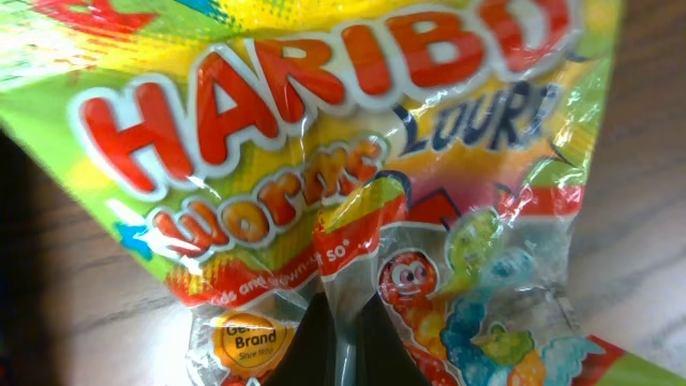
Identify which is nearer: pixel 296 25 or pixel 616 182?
pixel 296 25

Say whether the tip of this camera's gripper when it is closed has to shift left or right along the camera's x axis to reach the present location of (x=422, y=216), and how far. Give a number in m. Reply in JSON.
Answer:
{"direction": "right", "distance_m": 0.023}

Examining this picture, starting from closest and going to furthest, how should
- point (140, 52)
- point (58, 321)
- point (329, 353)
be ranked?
point (329, 353)
point (140, 52)
point (58, 321)

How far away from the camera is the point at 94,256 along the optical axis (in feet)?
0.345

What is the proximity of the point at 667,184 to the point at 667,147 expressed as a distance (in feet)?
0.041

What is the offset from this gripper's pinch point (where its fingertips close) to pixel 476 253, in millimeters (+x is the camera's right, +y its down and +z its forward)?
(39, -17, 4)

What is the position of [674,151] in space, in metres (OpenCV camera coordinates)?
(0.110, -0.013, 0.113)

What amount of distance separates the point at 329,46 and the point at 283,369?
0.249 ft

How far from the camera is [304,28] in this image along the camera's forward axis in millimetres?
93

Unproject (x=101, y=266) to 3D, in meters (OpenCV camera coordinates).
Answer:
(-0.073, 0.023, 0.106)

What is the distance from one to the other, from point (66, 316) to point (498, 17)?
0.510ft

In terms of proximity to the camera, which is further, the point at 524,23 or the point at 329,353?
the point at 524,23

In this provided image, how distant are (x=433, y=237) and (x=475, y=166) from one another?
0.023 meters

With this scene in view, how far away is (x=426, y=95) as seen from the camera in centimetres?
9.3

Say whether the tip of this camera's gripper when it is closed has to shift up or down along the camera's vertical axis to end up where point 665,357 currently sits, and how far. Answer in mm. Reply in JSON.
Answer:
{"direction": "down", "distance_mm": 25}

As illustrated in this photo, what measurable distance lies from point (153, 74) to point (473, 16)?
3.30 inches

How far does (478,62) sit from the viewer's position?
0.094 meters

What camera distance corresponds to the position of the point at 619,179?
11.3 cm

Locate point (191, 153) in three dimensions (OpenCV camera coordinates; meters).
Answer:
(-0.036, -0.009, 0.084)

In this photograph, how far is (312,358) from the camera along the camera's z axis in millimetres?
62

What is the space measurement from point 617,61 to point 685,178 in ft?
0.153

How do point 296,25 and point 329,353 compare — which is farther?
point 296,25

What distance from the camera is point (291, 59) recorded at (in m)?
0.089

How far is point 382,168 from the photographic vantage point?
9.4 centimetres

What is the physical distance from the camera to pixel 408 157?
9.5 cm

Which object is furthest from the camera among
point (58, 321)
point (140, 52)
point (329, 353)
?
point (58, 321)

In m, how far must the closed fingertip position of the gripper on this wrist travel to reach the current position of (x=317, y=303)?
0.014
